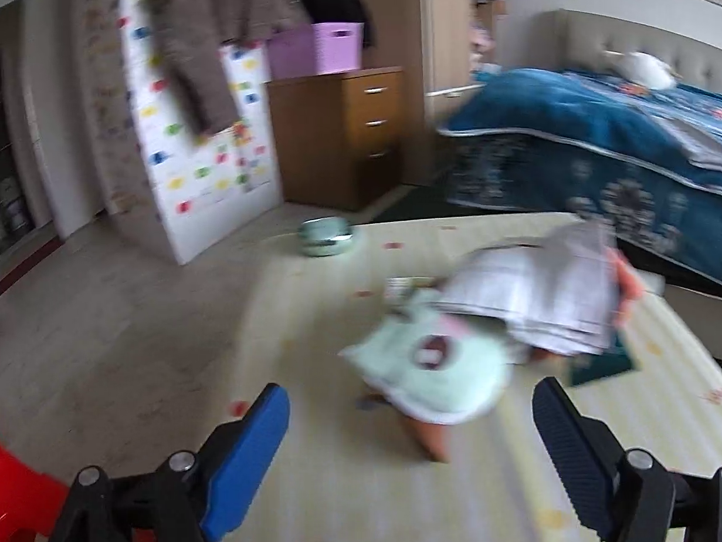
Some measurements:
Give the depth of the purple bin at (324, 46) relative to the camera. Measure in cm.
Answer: 112.5
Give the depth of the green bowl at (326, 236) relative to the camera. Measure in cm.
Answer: 40.6
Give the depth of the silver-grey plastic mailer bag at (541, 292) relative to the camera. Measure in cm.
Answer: 24.6
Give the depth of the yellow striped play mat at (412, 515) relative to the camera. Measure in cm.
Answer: 18.0
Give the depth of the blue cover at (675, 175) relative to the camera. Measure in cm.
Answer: 43.8
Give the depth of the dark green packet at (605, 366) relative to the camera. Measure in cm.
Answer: 23.8
